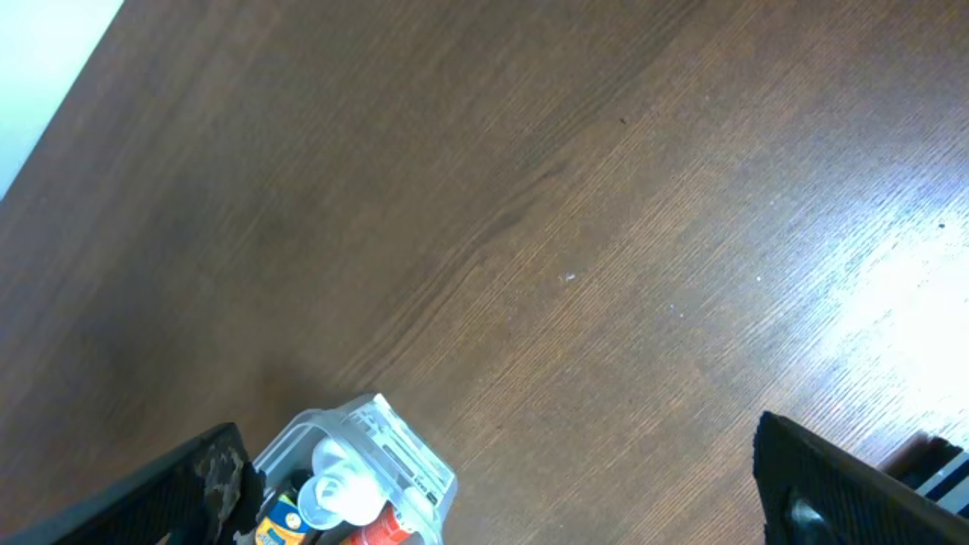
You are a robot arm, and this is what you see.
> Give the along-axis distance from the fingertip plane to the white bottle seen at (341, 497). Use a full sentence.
The axial distance from the jaws to the white bottle seen at (341, 497) is 178 mm.
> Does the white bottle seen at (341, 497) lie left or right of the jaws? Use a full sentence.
Measured against the claw, the white bottle seen at (341, 497) lies left.
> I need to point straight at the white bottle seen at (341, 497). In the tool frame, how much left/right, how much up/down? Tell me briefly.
You'd move 100 mm left and 222 mm down.
